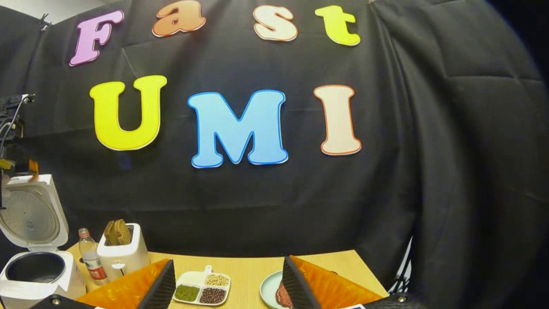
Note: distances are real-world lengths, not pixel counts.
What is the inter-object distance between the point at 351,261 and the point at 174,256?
0.618 metres

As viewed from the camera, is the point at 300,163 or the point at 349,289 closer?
the point at 349,289

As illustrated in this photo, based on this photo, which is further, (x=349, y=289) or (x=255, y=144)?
(x=255, y=144)

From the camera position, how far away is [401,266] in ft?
2.527

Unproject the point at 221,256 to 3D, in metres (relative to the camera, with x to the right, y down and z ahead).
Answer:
(-0.191, 0.448, 0.759)

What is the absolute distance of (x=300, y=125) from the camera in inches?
31.77

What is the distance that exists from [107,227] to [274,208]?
1.860ft

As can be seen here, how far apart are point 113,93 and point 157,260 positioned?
0.737m

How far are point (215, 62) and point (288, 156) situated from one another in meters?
0.476

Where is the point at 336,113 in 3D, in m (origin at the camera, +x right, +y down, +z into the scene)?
(0.241, -0.179, 0.825)

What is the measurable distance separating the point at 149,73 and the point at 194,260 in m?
0.800

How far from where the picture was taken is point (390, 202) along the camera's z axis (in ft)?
2.629

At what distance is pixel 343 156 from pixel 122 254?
2.673ft

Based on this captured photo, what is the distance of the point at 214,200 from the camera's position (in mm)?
754

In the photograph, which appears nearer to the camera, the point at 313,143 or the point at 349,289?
the point at 349,289

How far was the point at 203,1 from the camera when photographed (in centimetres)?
74.0

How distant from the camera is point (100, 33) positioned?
2.094 ft

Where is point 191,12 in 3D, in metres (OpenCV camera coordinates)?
(-0.310, -0.712, 0.731)

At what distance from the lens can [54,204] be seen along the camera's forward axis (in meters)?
0.322

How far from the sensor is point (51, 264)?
0.871 feet

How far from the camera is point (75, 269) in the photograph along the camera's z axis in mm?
317
